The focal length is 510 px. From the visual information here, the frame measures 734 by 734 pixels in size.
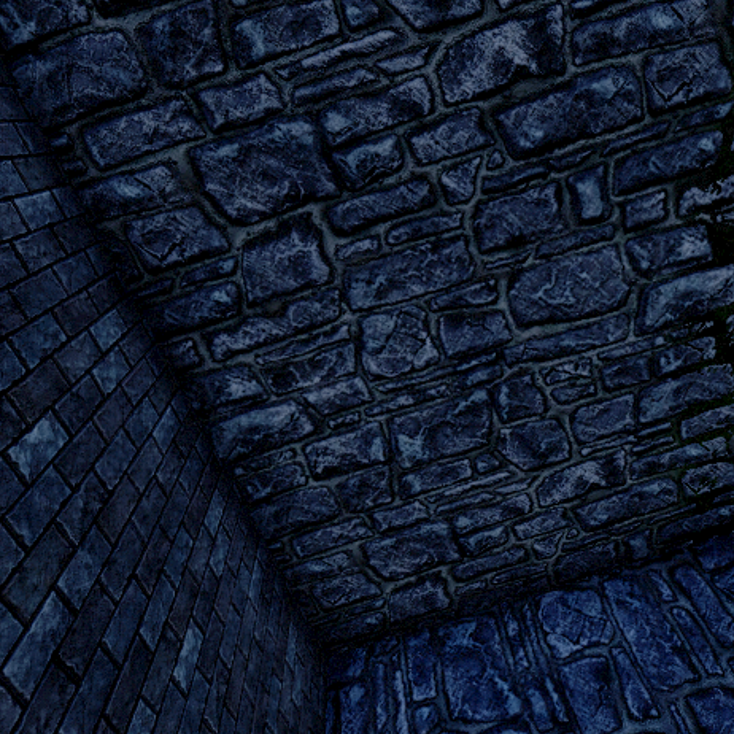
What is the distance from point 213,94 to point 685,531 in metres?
5.40

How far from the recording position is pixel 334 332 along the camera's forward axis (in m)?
3.75

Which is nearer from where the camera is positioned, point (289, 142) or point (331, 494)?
point (289, 142)

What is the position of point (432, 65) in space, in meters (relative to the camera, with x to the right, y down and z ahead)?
(0.41, -1.86, 2.97)

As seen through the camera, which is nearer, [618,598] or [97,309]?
[97,309]

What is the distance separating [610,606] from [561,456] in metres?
1.55

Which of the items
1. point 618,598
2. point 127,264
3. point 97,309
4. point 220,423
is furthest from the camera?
point 618,598

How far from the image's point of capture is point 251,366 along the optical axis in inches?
152

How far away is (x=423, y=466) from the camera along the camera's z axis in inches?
170

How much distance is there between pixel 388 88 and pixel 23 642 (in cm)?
323

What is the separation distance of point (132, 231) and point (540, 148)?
2739mm

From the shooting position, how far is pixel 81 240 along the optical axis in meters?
3.19

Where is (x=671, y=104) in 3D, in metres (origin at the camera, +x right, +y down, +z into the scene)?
(2.02, -1.75, 3.08)

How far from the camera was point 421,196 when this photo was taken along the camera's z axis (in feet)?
10.9

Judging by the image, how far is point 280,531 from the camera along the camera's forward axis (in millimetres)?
4552

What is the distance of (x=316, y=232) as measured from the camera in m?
3.42

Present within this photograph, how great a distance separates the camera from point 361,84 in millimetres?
3017

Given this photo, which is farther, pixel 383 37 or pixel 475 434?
pixel 475 434

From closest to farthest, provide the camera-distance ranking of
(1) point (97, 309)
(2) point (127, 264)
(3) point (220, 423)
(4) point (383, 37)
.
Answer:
(4) point (383, 37), (1) point (97, 309), (2) point (127, 264), (3) point (220, 423)

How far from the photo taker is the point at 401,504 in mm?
4478

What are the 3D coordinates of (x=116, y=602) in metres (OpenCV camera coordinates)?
(-1.19, 1.12, 2.66)

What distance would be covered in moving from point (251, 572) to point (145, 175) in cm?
298

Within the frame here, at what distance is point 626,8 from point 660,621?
187 inches
